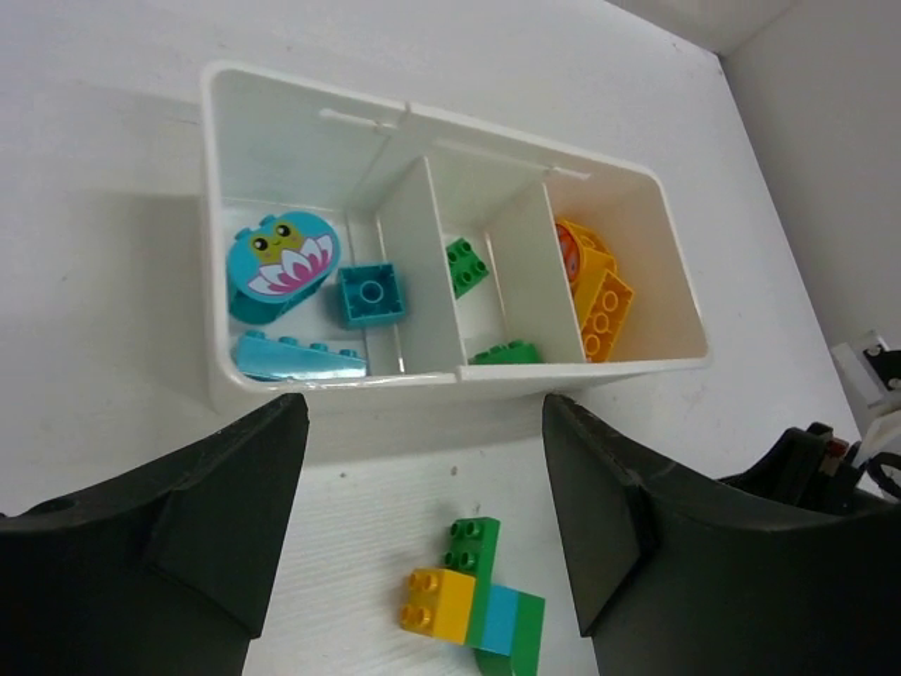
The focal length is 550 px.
From the viewpoint of this photo, the yellow brick seen at (437, 609) is 10.4 inches away.
With respect to the gripper tips, the lateral displacement of the small green brick seen at (468, 268) is 0.6 inches to the right.
